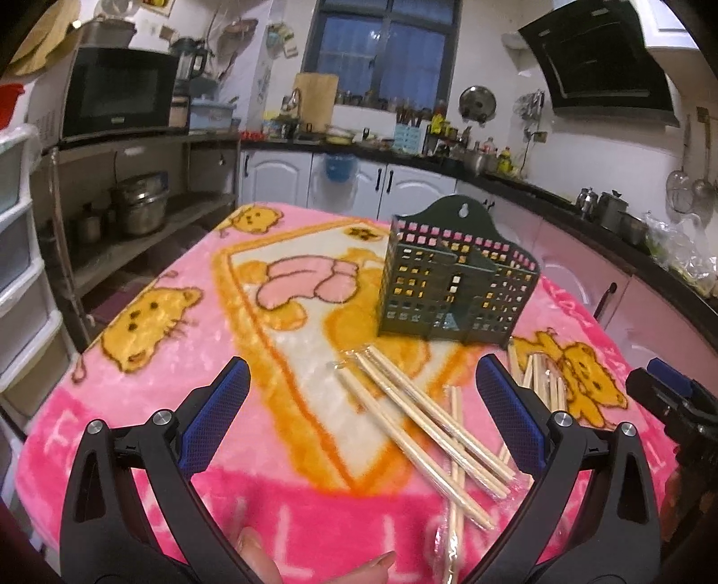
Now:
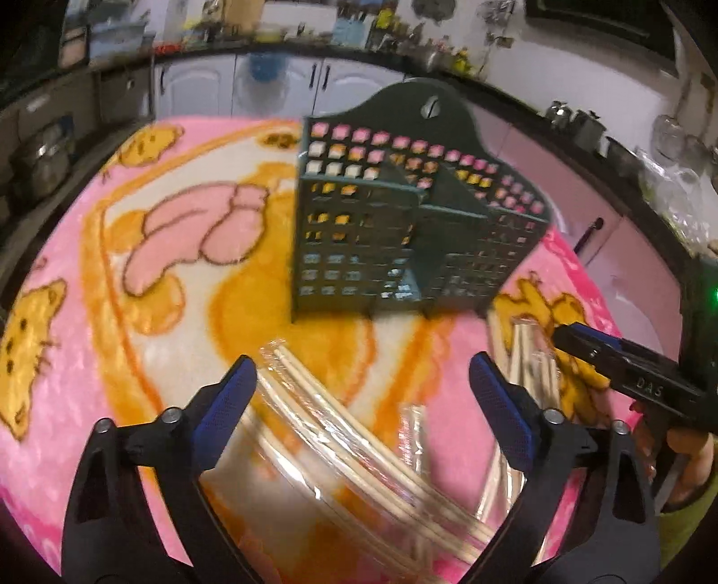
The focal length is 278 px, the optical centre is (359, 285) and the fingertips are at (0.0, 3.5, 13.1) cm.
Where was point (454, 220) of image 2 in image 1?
[477, 274]
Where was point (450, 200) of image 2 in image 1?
[476, 263]
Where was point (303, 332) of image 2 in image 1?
[385, 341]
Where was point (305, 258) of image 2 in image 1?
[391, 293]
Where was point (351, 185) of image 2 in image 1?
[419, 250]
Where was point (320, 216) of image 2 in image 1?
[402, 268]
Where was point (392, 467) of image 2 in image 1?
[439, 414]
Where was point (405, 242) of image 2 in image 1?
[450, 291]
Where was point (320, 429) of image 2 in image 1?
[395, 388]
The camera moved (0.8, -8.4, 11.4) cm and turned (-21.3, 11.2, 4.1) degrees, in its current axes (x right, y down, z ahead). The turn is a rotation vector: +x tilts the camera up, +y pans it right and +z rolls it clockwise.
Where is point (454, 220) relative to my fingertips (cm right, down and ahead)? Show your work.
Match in image 1: (477, 274)
Lens distortion: small
With the camera's turn undone = (477, 274) rotated by (21.3, -11.2, -4.1) degrees = (419, 161)
Disparity in y = 161 - 220 = -59 px
Pixels from centre = 161 - 285 = -124 px
Depth = (focal length · move down - pixels from centre · move ahead) / disparity = (278 · (-8.4) - (-124) · 11.4) / (-59) = (-2335.2 - (-1413.6)) / (-59) = -921.6 / (-59) = 15.6 cm
Right of the camera ≈ 5.7 cm
Down from the camera ≈ -3.9 cm
Offset = (right, down, depth) - fingertips = (5.7, -3.9, 15.6) - (0.0, 3.5, 13.1) = (5.7, -7.4, 2.5) cm
Would closing now pinch that exact spot? no
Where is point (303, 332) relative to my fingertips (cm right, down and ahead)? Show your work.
Match in image 1: (385, 341)
Lens distortion: small
With the camera's turn undone = (385, 341) rotated by (21.3, -11.2, -4.1) degrees = (330, 236)
Disparity in y = 236 - 332 = -96 px
Pixels from centre = 236 - 285 = -49 px
Depth = (focal length · move down - pixels from centre · move ahead) / disparity = (278 · (-8.4) - (-49) · 11.4) / (-96) = (-2335.2 - (-558.6)) / (-96) = -1776.6 / (-96) = 18.5 cm
Right of the camera = (x - centre x) · depth / focal length = (303 - 359) · 18.5 / 278 = -3.7 cm
Down from the camera = (y - centre y) · depth / focal length = (332 - 285) · 18.5 / 278 = 3.1 cm
Offset = (right, down, depth) - fingertips = (-3.7, 3.1, 18.5) - (0.0, 3.5, 13.1) = (-3.7, -0.4, 5.4) cm
Would closing now pinch that exact spot? no
